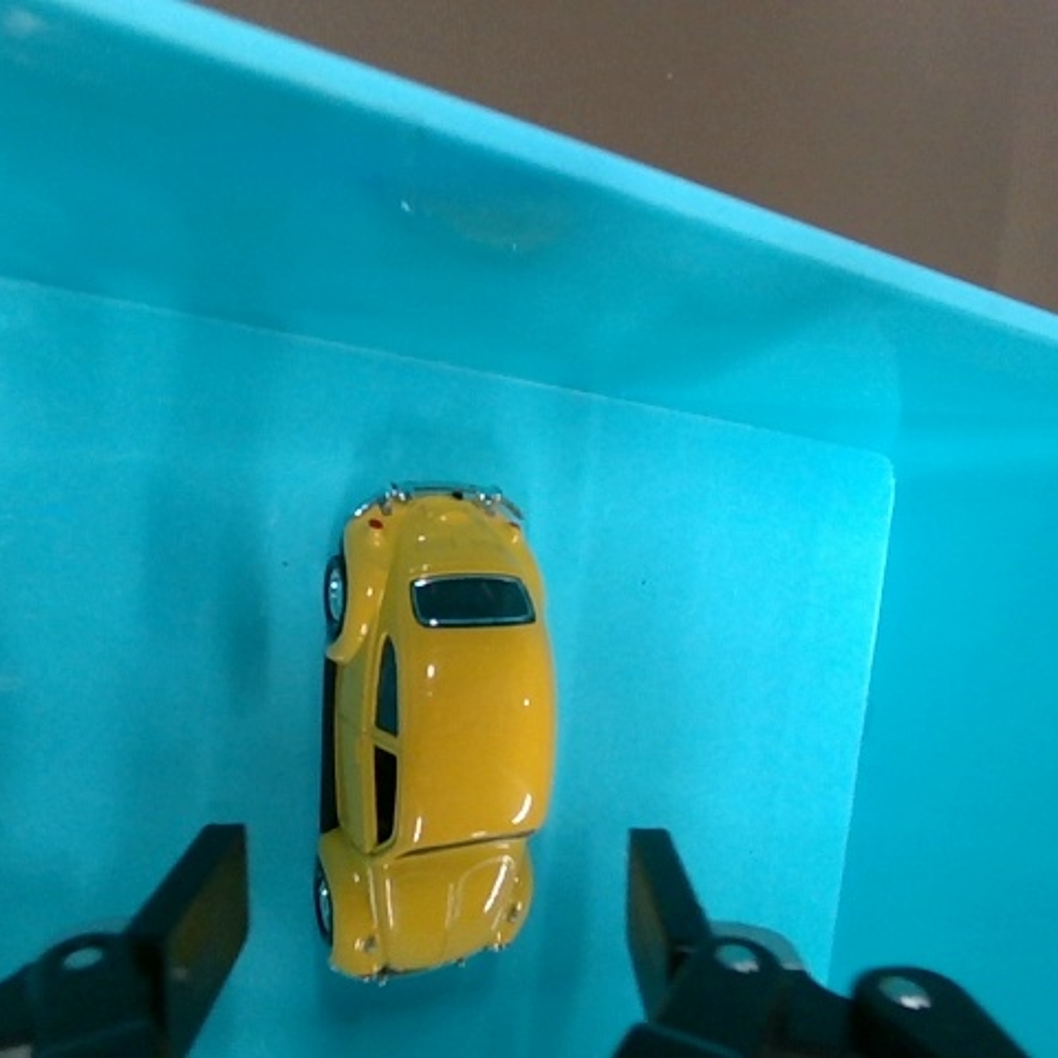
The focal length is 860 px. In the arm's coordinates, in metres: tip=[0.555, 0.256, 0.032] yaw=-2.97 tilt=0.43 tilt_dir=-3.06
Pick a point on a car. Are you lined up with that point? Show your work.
Car: at (439, 741)
Where the gripper would land: (427, 848)
Error right in the picture ≈ 0.003 m
Error up in the picture ≈ 0.022 m
Picture right, in the arm's axes = (cos(yaw), sin(yaw)) = (cos(-2.97), sin(-2.97)) = (-0.985, -0.171)
Picture up, in the arm's axes = (-sin(yaw), cos(yaw)) = (0.171, -0.985)
Move = error right * picture right + error up * picture up = 0.003 * (-0.985, -0.171) + 0.022 * (0.171, -0.985) = (0.001, -0.022) m
New position = tip + move = (0.555, 0.256) + (0.001, -0.022) = (0.556, 0.234) m
Distance to move = sqrt(0.001^2 + (-0.022)^2) = 0.022 m
Lined up (within 0.02 m)? 0.022 >= 0.02, so no
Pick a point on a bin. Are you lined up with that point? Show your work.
Bin: at (439, 245)
Where the gripper would land: (427, 848)
Error right in the picture ≈ -0.005 m
Error up in the picture ≈ 0.110 m
Picture right, in the arm's axes = (cos(yaw), sin(yaw)) = (cos(-2.97), sin(-2.97)) = (-0.985, -0.171)
Picture up, in the arm's axes = (-sin(yaw), cos(yaw)) = (0.171, -0.985)
Move = error right * picture right + error up * picture up = -0.005 * (-0.985, -0.171) + 0.110 * (0.171, -0.985) = (0.024, -0.107) m
New position = tip + move = (0.555, 0.256) + (0.024, -0.107) = (0.579, 0.149) m
Distance to move = sqrt(0.024^2 + (-0.107)^2) = 0.110 m
Lined up (within 0.02 m)? 0.110 >= 0.02, so no
